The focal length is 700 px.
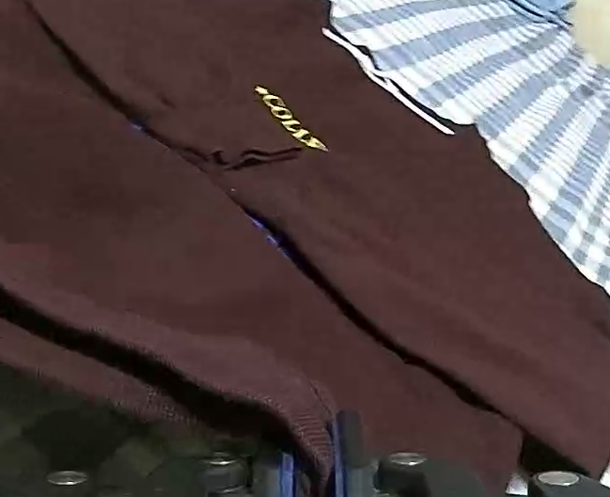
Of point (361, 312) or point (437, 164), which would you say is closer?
point (361, 312)

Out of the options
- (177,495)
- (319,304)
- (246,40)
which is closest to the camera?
(177,495)

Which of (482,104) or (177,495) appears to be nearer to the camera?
(177,495)

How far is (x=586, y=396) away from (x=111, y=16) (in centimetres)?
46.2

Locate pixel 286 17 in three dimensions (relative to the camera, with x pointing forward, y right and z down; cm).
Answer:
(66.3, -1.9, -22.5)

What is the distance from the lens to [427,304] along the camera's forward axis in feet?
1.50

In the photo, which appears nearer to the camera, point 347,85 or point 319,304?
point 319,304

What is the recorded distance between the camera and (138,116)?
1.502 feet

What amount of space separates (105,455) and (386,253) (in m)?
0.27

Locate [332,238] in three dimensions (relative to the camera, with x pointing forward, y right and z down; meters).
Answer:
(0.458, 0.018, -0.006)

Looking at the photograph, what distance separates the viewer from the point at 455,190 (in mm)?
608

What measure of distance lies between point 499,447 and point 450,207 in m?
0.24

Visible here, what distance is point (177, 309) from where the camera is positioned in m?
0.36

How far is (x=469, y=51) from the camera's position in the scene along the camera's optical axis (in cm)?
92.9

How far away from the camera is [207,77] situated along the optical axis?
0.53 metres

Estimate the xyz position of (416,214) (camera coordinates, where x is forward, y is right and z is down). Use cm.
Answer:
(55.1, 8.8, -2.7)

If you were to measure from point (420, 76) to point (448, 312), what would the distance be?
0.39 m

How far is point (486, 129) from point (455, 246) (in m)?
0.27

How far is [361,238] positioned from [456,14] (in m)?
0.66

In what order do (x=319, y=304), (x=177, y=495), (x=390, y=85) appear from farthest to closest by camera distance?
1. (x=390, y=85)
2. (x=319, y=304)
3. (x=177, y=495)

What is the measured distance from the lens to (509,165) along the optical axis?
28.76 inches

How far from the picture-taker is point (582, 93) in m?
1.06

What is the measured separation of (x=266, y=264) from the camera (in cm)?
41.7
